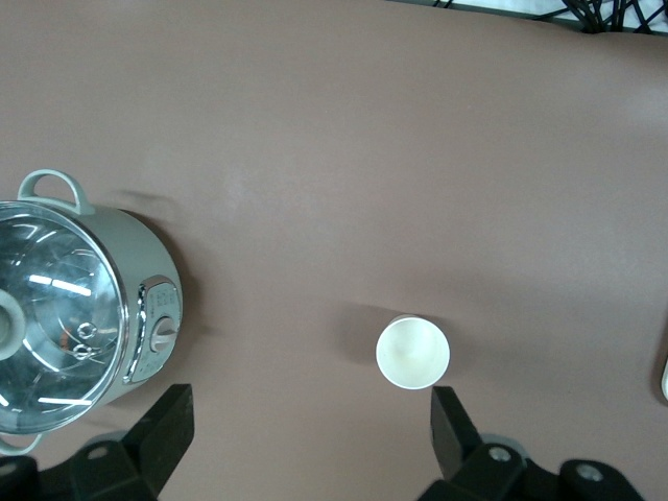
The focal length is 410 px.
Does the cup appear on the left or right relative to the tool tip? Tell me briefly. Aligning the TCP with the cup requires a shift to the right.
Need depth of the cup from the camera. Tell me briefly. Seen from the camera, the cup lies at a depth of 18 inches.
